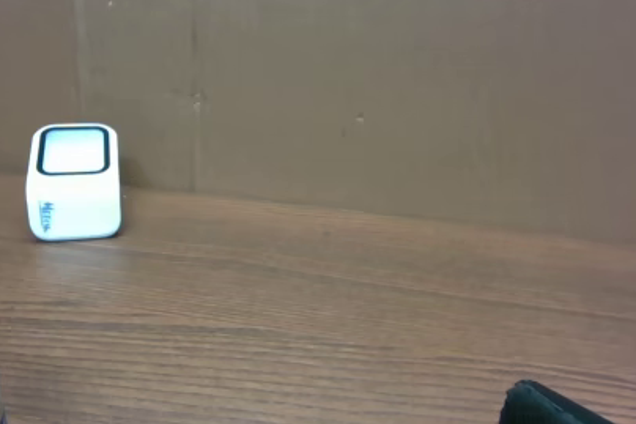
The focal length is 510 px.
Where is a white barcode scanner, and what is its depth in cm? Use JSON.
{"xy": [71, 182], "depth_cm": 50.7}
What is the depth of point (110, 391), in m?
0.341
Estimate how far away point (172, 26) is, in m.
0.573
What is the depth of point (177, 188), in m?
0.656
